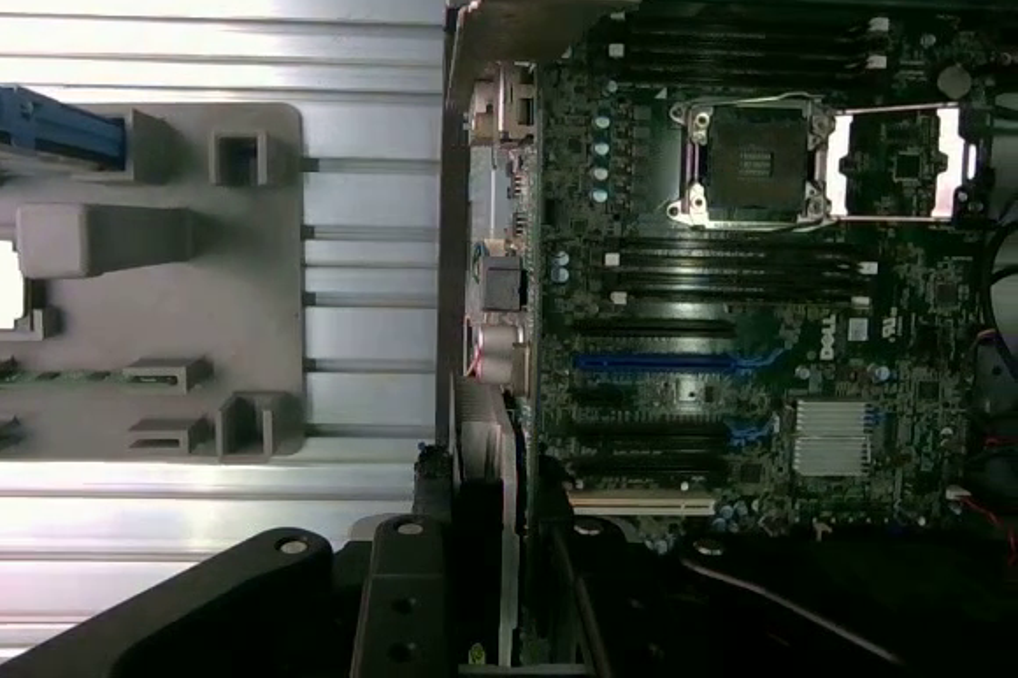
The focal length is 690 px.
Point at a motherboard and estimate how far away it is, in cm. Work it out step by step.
Pixel: (755, 195)
Opposite edges: (738, 528), (756, 9)
Apparent span = sqrt((756 - 738)^2 + (528 - 9)^2) = 519 px
Physical span: about 30.3 cm
Depth = focal length * physical span / apparent span = 690 * 30.3 / 519 = 40.3 cm
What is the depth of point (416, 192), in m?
0.41
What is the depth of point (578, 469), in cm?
40.3
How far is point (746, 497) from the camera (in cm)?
40.9
